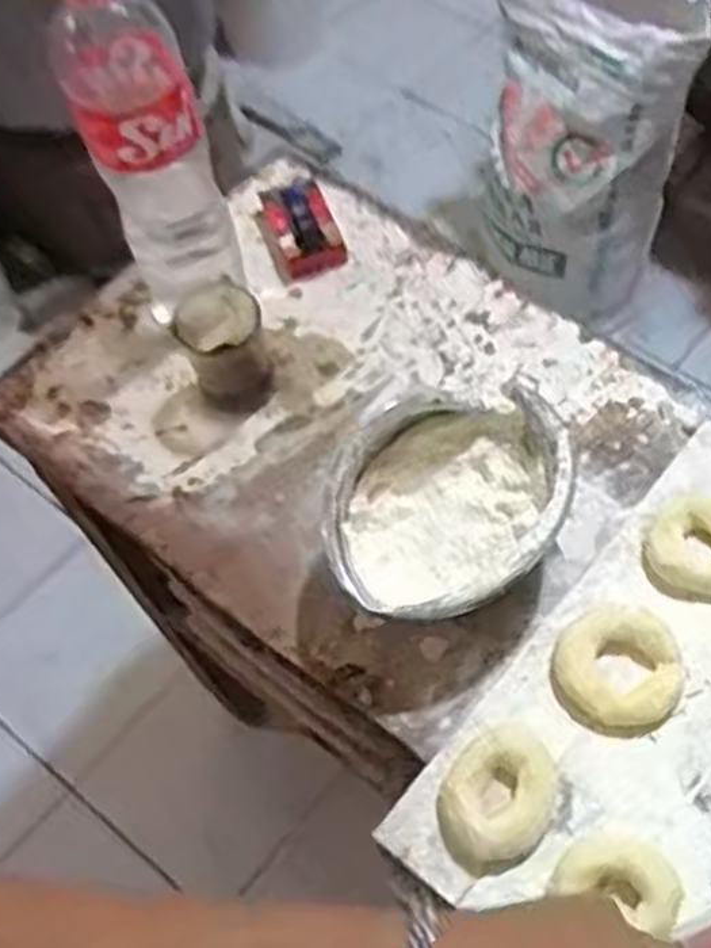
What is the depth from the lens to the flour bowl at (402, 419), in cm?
70.9
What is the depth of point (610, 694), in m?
0.615
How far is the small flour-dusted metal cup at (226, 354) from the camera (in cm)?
81.0
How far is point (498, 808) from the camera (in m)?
0.571
